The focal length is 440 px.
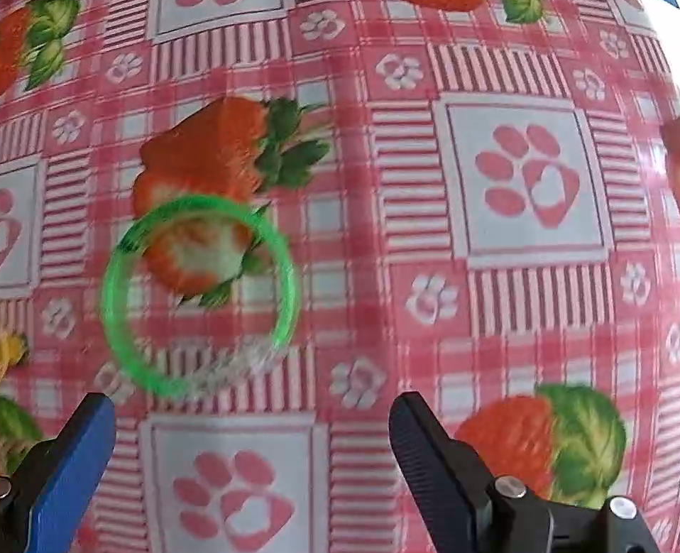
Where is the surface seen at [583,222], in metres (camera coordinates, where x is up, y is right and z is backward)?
(0.022, 0.103, -0.162)

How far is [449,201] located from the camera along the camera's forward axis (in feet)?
0.534

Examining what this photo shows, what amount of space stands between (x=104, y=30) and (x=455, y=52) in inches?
6.92

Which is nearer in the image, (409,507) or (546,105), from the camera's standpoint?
(409,507)

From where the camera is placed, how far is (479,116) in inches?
6.59

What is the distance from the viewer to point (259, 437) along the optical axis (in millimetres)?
153

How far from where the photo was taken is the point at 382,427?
152 millimetres

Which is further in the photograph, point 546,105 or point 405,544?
point 546,105

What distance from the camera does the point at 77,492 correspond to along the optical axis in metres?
0.073

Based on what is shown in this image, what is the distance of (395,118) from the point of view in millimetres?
167

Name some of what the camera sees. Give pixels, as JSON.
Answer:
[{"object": "green bangle", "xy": [199, 292]}, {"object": "clear bead chain", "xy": [228, 363]}]

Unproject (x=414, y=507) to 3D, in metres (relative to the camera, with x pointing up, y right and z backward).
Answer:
(-0.086, 0.032, -0.148)

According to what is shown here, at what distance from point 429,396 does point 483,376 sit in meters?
0.022

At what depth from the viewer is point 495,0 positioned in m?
0.176

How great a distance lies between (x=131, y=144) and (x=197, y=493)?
151 mm

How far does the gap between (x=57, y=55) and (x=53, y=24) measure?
0.095ft

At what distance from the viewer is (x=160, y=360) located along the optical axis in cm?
15.7
